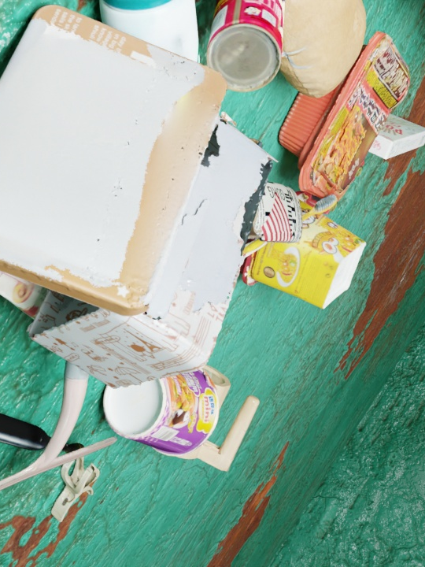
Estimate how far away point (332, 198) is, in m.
0.965
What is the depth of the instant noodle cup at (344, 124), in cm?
84.9
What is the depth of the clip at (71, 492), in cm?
83.6
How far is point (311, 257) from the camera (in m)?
0.856
